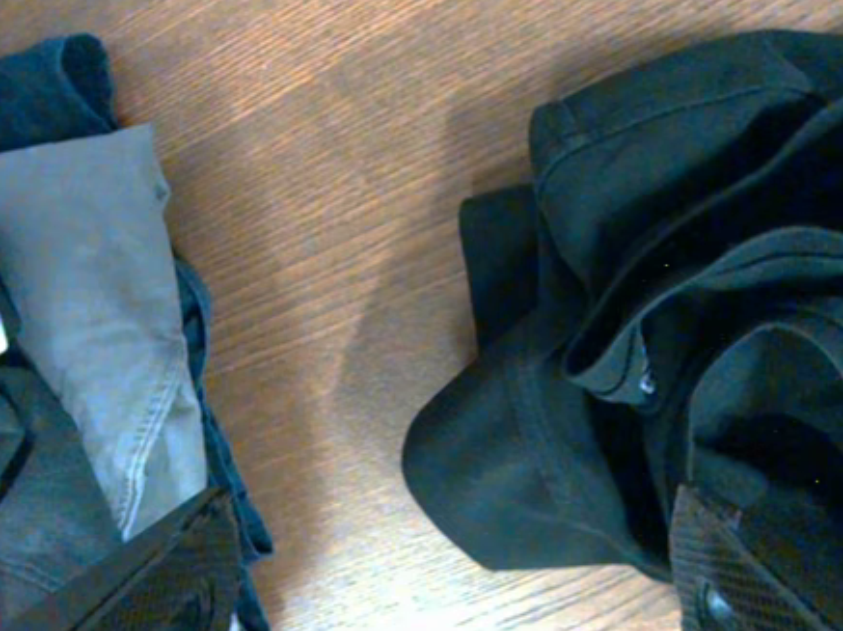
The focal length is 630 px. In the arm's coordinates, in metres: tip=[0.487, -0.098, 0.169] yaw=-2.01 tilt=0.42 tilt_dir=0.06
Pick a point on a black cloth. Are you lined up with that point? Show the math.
Black cloth: at (39, 510)
Spot straight below the gripper: (527, 372)
Error right in the image ≈ -0.168 m
Error up in the image ≈ -0.055 m
Image right, in the arm's axes = (cos(yaw), sin(yaw)) = (cos(-2.01), sin(-2.01)) = (-0.425, -0.905)
Image up, in the arm's axes = (-sin(yaw), cos(yaw)) = (0.905, -0.425)
Move = error right × image right + error up × image up = -0.168 × (-0.425, -0.905) + (-0.055) × (0.905, -0.425) = (0.022, 0.175) m
Target = tip + move = (0.487, -0.098) + (0.022, 0.175) = (0.509, 0.077) m
Distance to move = √(0.022² + 0.175²) = 0.176 m
Lined up (within 0.02 m)? 0.176 ≥ 0.02, so no
